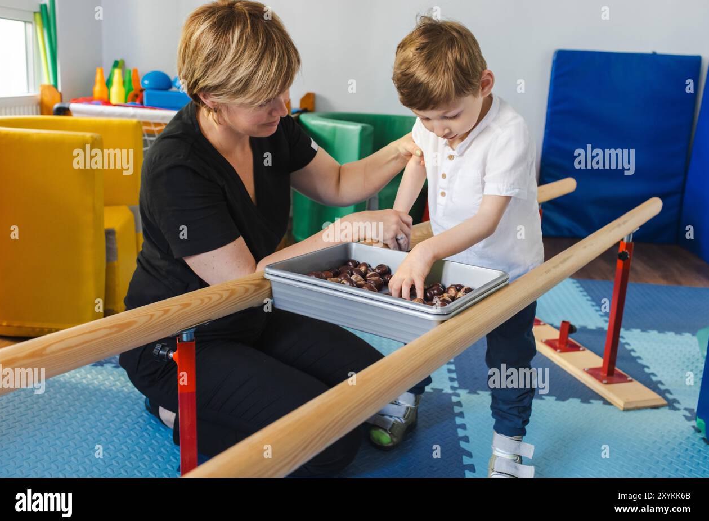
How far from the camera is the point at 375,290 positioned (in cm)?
119

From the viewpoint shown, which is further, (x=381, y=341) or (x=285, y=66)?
(x=381, y=341)

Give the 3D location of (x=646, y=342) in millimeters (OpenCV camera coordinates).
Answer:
(1182, 332, 2697)

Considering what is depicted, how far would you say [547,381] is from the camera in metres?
2.33

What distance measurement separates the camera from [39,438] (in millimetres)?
1809

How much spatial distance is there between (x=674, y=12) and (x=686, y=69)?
0.35 meters

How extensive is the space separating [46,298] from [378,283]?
1696 millimetres

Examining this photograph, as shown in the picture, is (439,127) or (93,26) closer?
(439,127)

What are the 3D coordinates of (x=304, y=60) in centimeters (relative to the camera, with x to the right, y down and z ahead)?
(-31, -124, 414)

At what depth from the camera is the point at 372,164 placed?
70.8 inches

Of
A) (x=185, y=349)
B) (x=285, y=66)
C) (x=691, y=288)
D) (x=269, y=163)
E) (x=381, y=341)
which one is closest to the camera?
(x=185, y=349)

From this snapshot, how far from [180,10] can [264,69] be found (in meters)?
3.15

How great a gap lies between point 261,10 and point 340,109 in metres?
2.93

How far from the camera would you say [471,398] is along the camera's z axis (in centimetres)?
217

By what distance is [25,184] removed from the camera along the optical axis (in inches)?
93.5

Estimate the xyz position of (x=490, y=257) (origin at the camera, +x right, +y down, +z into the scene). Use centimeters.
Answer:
(34, -1, 165)

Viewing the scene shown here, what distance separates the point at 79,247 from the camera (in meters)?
2.43

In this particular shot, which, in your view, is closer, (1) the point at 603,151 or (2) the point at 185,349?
(2) the point at 185,349

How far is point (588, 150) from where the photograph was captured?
410 cm

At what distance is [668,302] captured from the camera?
3137mm

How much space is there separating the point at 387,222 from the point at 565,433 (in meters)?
1.02

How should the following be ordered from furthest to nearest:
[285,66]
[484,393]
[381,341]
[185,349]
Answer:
[381,341], [484,393], [285,66], [185,349]
